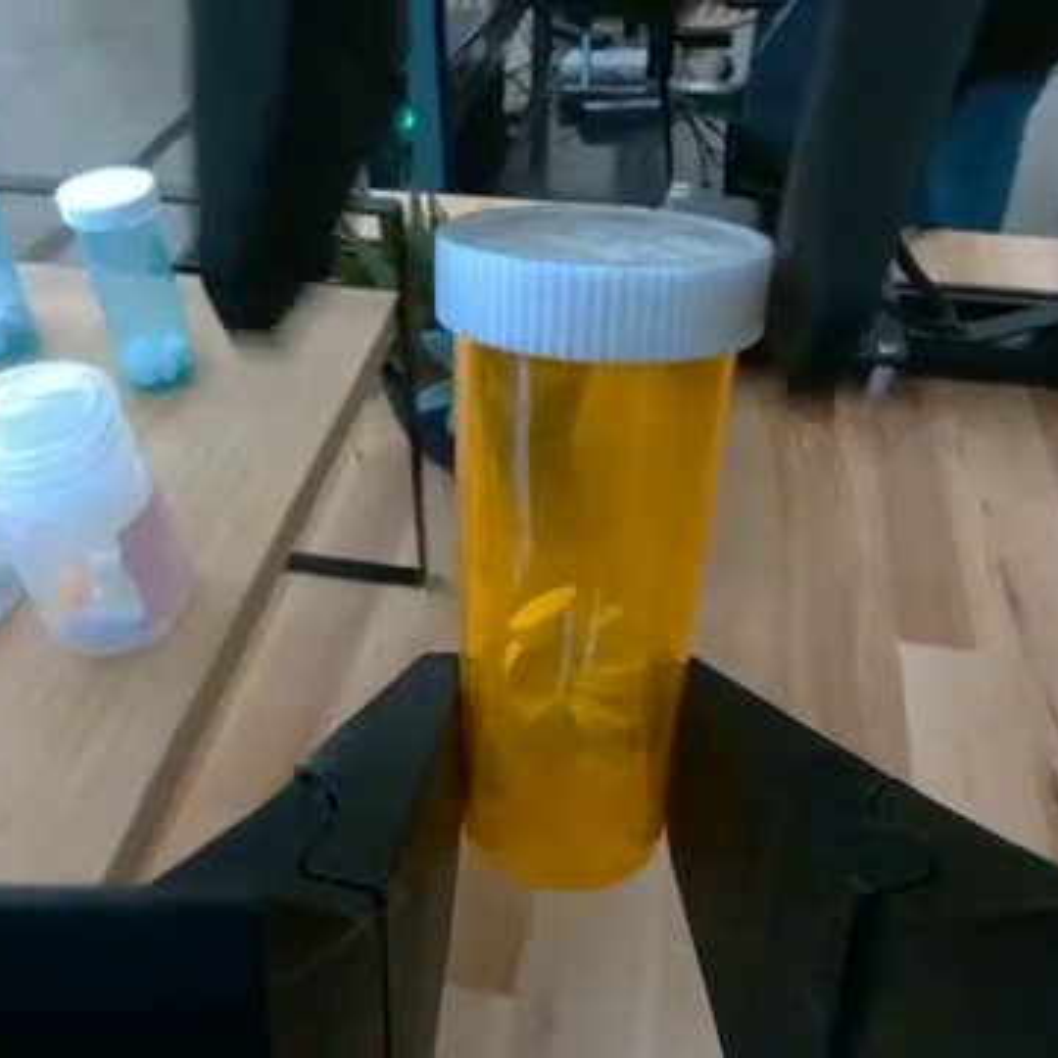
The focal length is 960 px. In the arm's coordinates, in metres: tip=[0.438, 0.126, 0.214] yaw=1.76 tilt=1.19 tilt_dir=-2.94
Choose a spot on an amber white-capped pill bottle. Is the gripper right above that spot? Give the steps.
Amber white-capped pill bottle: pixel (586, 559)
Going straight down, the gripper lands at: (576, 703)
Error right in the picture ≈ -0.001 m
Error up in the picture ≈ -0.009 m, ignoring height (the point only appears above the landing spot because of the viewpoint)
Picture right, in the arm's axes = (cos(yaw), sin(yaw)) = (cos(1.76), sin(1.76)) = (-0.188, 0.982)
Picture up, in the arm's axes = (-sin(yaw), cos(yaw)) = (-0.982, -0.188)
Move = error right × picture right + error up × picture up = -0.001 × (-0.188, 0.982) + (-0.009) × (-0.982, -0.188) = (0.009, 0.001) m
Goal = tip + move = (0.438, 0.126) + (0.009, 0.001) = (0.447, 0.127) m
Distance to move = √(0.009² + 0.001²) = 0.009 m
Lined up (within 0.02 m)? 0.009 < 0.02, so yes
